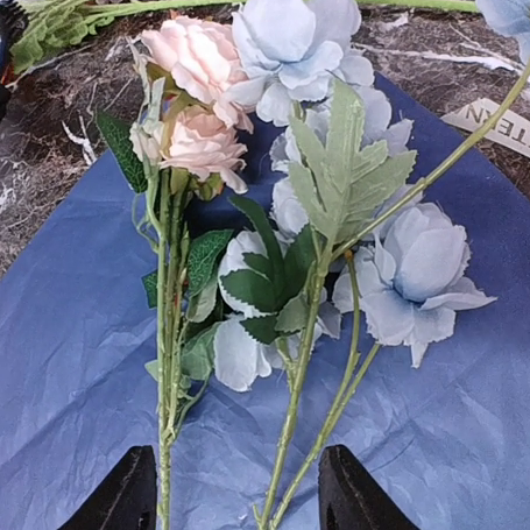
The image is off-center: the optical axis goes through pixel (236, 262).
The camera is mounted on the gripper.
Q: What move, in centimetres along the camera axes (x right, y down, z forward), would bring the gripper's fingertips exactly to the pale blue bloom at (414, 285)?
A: (7.2, -4.3, 5.8)
